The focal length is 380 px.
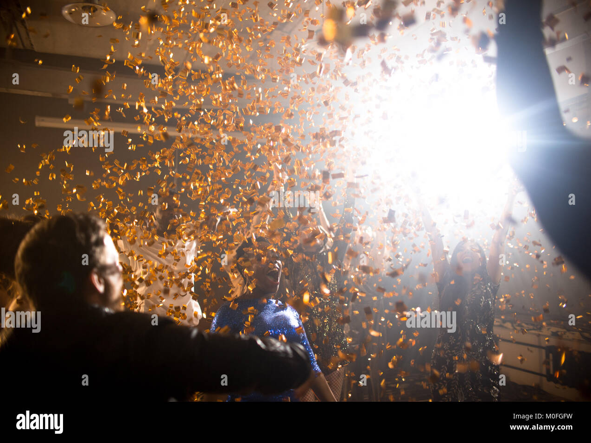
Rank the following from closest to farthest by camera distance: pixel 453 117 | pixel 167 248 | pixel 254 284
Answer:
pixel 254 284, pixel 167 248, pixel 453 117

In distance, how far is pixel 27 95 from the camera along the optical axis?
18.4 ft

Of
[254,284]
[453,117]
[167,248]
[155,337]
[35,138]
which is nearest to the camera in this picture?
[155,337]

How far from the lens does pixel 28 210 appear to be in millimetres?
5437

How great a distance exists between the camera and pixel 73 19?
11.3 ft

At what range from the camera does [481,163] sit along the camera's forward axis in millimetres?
4280

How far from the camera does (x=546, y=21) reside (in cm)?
224

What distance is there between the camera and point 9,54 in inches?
181

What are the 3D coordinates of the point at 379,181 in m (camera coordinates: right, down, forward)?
(1.22, -0.58, 5.57)

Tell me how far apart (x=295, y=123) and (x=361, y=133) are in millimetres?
1628

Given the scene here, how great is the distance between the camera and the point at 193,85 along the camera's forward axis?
507cm

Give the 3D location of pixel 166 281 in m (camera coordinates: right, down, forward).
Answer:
(-0.96, 0.45, 2.83)

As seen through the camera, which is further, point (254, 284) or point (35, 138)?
point (35, 138)

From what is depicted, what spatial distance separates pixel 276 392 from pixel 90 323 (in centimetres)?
52

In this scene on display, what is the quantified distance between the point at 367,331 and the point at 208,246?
3.60 metres

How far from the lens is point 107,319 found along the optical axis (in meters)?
0.97

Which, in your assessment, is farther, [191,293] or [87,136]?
[87,136]

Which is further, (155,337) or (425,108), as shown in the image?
(425,108)

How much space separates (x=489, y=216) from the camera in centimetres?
683

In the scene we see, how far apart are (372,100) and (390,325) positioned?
326 cm

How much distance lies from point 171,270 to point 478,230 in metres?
6.13

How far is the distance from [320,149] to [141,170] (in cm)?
325
